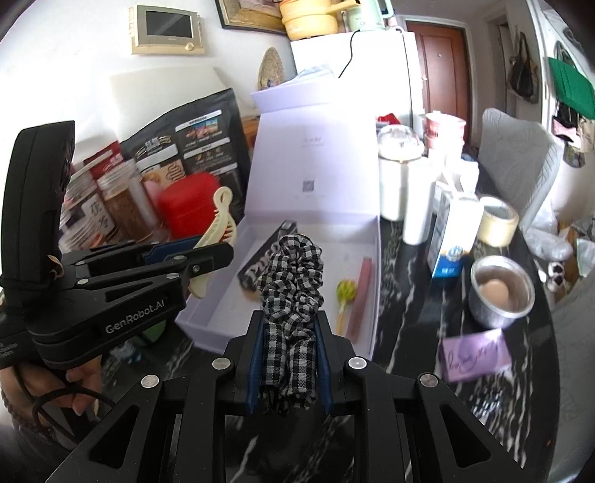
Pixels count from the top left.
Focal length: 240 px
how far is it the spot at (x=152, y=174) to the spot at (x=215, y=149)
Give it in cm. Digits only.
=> 12.6
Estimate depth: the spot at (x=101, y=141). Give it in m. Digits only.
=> 0.314
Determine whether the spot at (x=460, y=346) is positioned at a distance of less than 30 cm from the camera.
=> Yes.
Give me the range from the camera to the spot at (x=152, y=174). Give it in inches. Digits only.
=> 14.4
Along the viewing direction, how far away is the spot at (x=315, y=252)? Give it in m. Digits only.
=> 0.131
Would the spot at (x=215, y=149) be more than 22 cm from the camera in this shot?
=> Yes.
